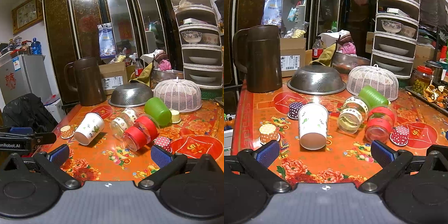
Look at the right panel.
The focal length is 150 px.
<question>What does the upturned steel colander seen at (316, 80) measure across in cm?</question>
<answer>around 21.8cm</answer>
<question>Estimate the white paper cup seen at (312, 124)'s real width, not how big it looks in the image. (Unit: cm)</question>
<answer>around 5.5cm</answer>
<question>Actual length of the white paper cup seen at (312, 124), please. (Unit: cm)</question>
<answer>around 9.9cm</answer>
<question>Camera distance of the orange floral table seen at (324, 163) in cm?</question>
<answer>around 26.8cm</answer>
